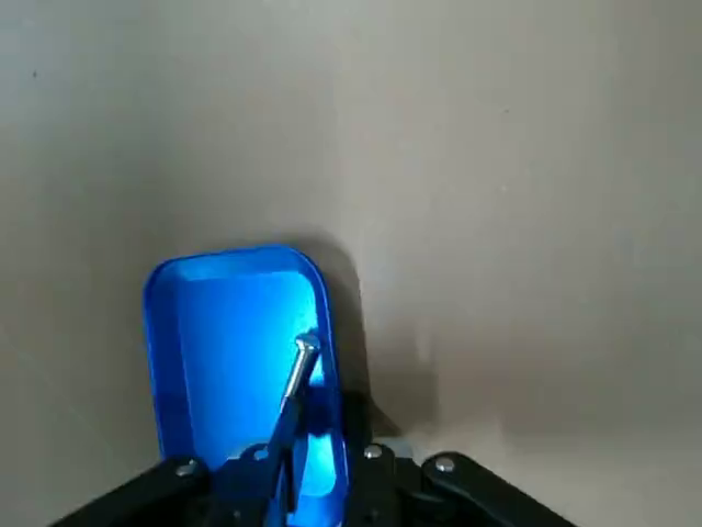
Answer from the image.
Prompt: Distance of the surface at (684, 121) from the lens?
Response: ~11.3 centimetres

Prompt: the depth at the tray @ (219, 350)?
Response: ~17.8 centimetres

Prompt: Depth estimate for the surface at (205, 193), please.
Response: ~18.0 centimetres

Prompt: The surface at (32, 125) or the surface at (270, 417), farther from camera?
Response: the surface at (32, 125)

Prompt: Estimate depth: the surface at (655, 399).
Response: ~12.0 centimetres

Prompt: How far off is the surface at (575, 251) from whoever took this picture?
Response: ~12.6 centimetres

